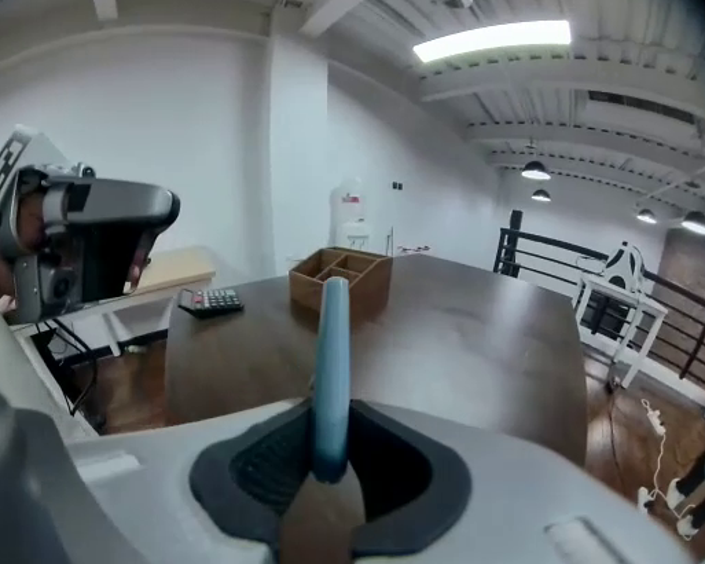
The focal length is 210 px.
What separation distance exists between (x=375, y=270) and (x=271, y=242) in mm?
1489

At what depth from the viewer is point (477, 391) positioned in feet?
0.769

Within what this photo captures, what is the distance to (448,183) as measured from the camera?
3.514 metres

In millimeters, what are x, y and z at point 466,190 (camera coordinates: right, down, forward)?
(2377, -1907, 3978)

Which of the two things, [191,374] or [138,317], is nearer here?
[191,374]

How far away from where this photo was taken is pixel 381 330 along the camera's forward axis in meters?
0.376

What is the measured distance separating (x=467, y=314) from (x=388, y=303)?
190mm

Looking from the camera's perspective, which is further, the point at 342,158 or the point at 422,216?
the point at 422,216

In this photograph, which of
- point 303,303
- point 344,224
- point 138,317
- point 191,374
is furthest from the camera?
point 344,224

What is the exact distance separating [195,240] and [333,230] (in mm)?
1325

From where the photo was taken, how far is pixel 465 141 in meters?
3.594

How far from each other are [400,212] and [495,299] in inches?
100.74

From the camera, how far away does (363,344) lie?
0.332 m

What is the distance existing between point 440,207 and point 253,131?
311.0cm

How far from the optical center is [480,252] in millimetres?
5174

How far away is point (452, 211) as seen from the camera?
3.803 m

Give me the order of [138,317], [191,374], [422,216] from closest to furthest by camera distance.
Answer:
[191,374], [138,317], [422,216]

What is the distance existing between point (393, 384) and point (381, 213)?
104.11 inches

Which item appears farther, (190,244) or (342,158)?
(342,158)

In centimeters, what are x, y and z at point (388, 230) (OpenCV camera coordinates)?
(49.0, -70.4, 283.1)

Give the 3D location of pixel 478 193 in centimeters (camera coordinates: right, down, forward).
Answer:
(293.9, -206.9, 437.9)

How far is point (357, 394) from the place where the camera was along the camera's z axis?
0.756ft

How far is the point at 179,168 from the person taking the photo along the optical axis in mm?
1200
